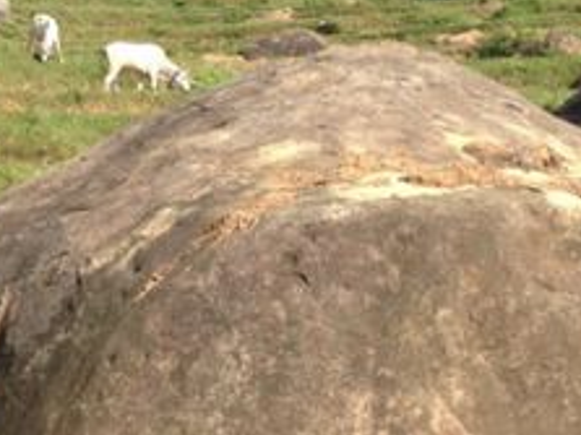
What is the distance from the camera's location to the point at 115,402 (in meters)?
3.99

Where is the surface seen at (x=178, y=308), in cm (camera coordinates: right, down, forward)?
(-29, 23, 413)

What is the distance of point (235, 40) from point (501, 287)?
27.2 meters

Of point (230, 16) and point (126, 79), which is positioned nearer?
point (126, 79)

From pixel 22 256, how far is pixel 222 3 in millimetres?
33145

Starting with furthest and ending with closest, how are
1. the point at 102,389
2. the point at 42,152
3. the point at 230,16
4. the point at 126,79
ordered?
the point at 230,16 → the point at 126,79 → the point at 42,152 → the point at 102,389

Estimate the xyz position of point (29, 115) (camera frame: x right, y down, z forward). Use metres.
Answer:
(-2.94, -1.15, 18.03)

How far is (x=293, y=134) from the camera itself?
16.4ft

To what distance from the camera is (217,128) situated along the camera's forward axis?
534 centimetres

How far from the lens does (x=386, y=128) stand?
499cm

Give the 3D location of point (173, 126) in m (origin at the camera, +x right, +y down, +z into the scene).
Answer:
(-0.41, -0.32, 5.60)

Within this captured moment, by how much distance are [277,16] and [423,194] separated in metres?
30.6

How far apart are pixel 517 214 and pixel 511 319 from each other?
357 millimetres

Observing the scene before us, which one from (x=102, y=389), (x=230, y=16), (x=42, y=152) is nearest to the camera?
(x=102, y=389)

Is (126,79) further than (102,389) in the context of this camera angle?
Yes

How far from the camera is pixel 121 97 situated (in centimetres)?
2126

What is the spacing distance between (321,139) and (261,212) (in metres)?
0.59

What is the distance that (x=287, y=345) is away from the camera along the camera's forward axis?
404cm

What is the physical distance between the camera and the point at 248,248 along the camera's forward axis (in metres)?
4.23

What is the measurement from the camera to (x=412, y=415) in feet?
13.0

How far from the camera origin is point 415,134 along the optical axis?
16.3ft

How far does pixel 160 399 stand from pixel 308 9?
32264 mm
